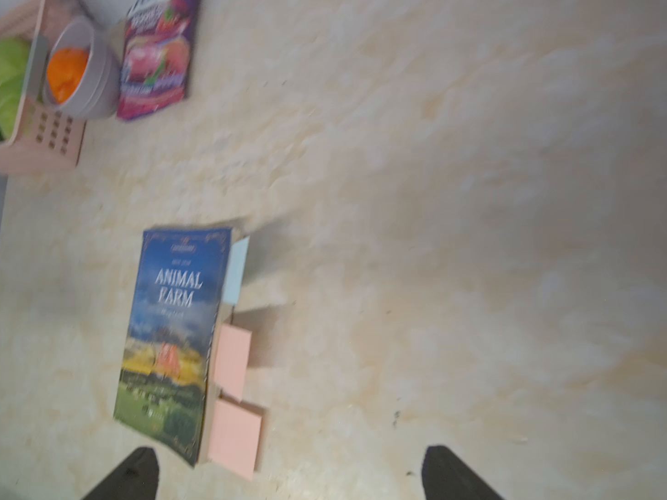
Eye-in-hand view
Pixel (630, 30) vs pixel (95, 60): is the first one nearer the camera? Answer yes or no.
=> Yes.
What distance is pixel (492, 475) from the camera at? A rough figure will do.
=> I'd estimate 20 centimetres.
Please estimate how far pixel (197, 221) lies from pixel (588, 336). A rough figure will do.
=> I get 33 centimetres.
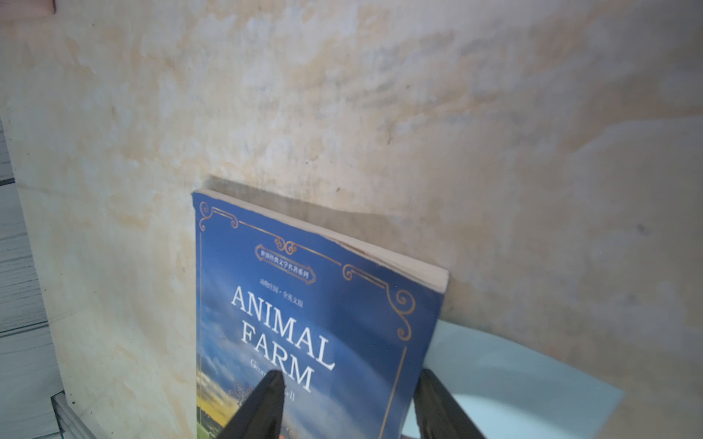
Pixel (311, 409) vs pixel (612, 306): is the first one nearer the camera? Answer yes or no.
=> No.
What distance is pixel (513, 24) from the camera at? A rough figure will do.
=> I'd estimate 7 centimetres.
Please estimate how far pixel (311, 409) lies from pixel (612, 306). A rough figure will do.
=> I get 12 centimetres.
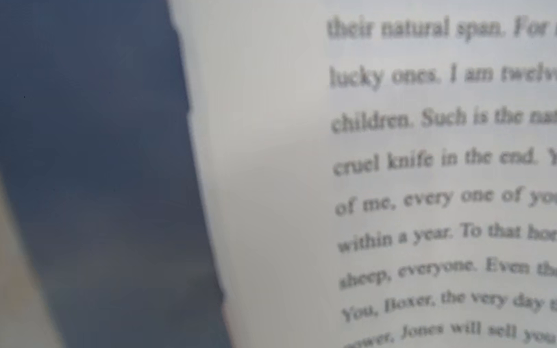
What distance is pixel (481, 90) from the camera at? A rough figure will do.
=> I'd estimate 7 centimetres.
Please estimate how far pixel (373, 82) lies from pixel (532, 166). A rough figure will do.
=> I get 3 centimetres.
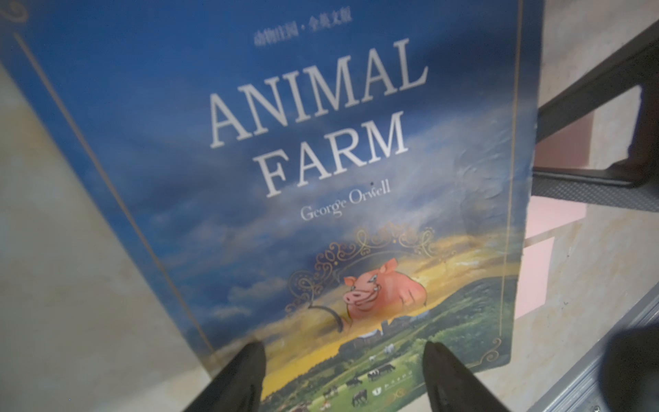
What distance is pixel (383, 154) from the camera at? A rough figure will do.
=> I'd estimate 8 centimetres.
Please estimate how far pixel (244, 309) lies from pixel (510, 265). A rough figure will do.
=> I get 13 centimetres.
